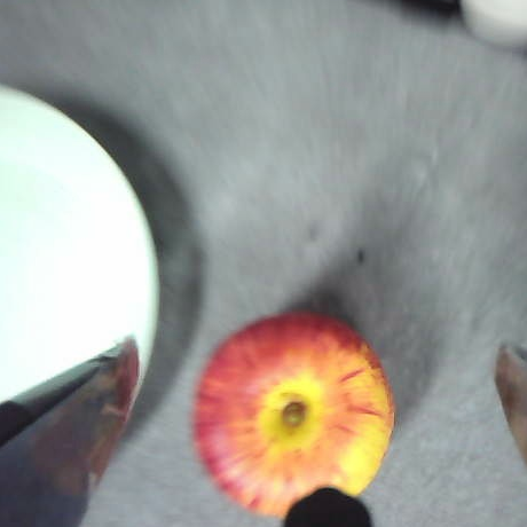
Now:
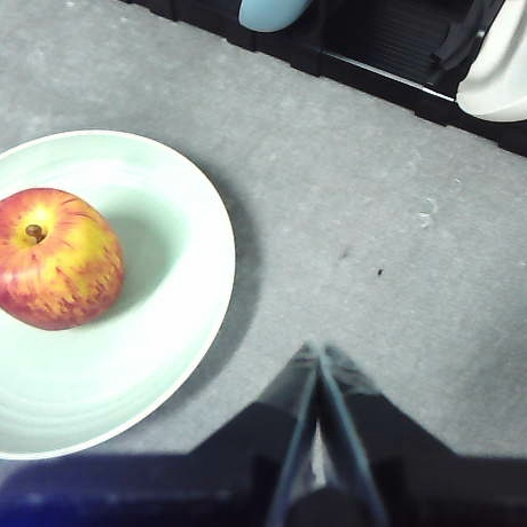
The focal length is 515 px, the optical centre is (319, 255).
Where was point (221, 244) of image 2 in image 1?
[139, 242]
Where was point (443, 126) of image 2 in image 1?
[442, 35]
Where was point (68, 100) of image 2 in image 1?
out of view
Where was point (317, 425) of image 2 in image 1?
on the gripper
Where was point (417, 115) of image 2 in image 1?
[404, 20]
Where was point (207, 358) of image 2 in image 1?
[142, 390]
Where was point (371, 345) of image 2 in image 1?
hidden
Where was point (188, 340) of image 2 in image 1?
hidden
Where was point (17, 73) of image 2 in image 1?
out of view
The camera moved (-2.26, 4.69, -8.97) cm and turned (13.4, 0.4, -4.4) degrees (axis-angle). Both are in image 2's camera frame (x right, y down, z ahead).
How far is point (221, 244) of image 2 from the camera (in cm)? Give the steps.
Same point in image 1: (139, 242)
Lens distortion: small
With the camera's turn undone = (139, 242) rotated by (-13.4, -0.4, 4.4) degrees = (128, 350)
Parallax in y = 350 − 244 = 106 px
Pixels from centre = 350 − 255 = 95 px
Depth = (focal length × move down − pixels from centre × move ahead) ÷ parallax = (515 × 4.69 − 95 × (-8.97)) ÷ 106 = (2415.35 − (-852.15)) ÷ 106 = 3267.5 ÷ 106 = 30.8 cm
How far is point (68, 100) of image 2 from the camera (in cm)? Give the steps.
Same point in image 1: out of view, so can't triangulate
Depth by eye ≈ 38.0 cm
